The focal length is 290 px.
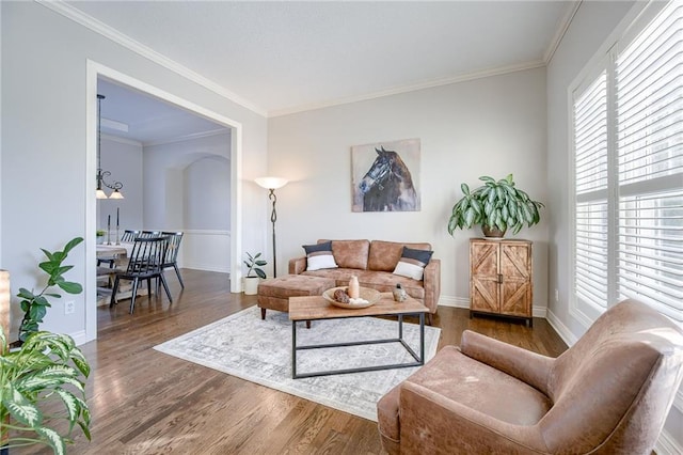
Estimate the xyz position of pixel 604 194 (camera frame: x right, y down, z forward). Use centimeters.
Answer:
(188, -23, 207)

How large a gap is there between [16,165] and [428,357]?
3.74 m

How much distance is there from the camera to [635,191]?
1696 mm

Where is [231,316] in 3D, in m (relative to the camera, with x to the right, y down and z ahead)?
(-1.32, 1.07, 3.46)

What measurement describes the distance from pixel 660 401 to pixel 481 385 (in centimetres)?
64

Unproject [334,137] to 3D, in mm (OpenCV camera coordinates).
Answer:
(-112, -1451, 4652)

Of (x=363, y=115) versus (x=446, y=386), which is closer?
(x=446, y=386)

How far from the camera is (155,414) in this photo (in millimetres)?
1744

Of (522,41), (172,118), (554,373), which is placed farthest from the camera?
(172,118)

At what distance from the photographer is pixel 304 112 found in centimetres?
489

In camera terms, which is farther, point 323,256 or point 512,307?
point 323,256

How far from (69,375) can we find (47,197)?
7.02 feet

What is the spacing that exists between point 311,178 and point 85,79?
290 centimetres

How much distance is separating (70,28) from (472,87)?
14.3ft

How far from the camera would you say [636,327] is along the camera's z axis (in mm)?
932

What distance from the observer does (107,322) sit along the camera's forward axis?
3.29 m

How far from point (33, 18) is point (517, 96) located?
490cm

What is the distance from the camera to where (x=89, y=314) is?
2.80 meters

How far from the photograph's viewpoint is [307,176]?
4.87 m

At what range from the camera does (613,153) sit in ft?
6.38

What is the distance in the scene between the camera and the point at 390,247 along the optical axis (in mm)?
4031

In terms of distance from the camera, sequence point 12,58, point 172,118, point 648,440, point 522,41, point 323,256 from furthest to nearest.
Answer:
point 172,118 → point 323,256 → point 522,41 → point 12,58 → point 648,440
